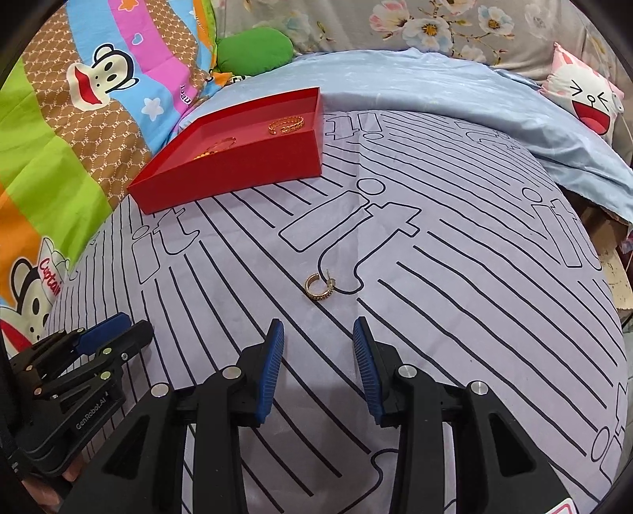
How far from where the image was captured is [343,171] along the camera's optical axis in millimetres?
230

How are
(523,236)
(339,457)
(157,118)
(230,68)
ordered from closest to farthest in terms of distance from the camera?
1. (339,457)
2. (523,236)
3. (157,118)
4. (230,68)

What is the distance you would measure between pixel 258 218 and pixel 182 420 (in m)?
0.171

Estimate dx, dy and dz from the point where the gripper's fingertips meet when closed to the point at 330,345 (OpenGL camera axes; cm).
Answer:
(0.6, -0.7, 0.0)

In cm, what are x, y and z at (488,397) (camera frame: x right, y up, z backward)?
(5.6, -4.3, -5.8)

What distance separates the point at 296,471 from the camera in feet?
0.292

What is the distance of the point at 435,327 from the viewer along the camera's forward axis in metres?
0.123

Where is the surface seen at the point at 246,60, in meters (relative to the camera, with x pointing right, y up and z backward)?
(-0.286, 0.827, -0.695)

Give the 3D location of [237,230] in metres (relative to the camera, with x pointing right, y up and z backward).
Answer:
(-0.069, 0.031, -0.201)

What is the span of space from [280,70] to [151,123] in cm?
58.8

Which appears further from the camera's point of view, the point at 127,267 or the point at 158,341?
the point at 127,267

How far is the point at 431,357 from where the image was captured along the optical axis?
0.372 ft

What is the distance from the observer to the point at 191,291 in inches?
6.70

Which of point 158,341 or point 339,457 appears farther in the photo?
point 158,341

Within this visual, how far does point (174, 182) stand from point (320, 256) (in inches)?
7.52

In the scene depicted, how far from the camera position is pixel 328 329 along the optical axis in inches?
5.33

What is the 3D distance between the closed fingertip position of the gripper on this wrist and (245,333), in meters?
0.048

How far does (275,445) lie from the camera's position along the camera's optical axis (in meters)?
0.099

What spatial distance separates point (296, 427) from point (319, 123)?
275 mm

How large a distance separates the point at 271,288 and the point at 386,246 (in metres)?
0.083

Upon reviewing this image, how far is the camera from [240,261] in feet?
0.587

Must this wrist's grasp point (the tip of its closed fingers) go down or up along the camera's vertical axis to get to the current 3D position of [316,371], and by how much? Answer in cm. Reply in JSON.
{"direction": "down", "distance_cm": 1.9}

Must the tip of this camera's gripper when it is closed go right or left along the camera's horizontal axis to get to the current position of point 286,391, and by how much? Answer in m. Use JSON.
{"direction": "left", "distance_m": 0.018}

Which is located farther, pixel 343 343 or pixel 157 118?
pixel 157 118

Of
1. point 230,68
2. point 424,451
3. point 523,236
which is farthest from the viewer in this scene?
point 230,68

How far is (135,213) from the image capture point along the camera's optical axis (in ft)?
0.901
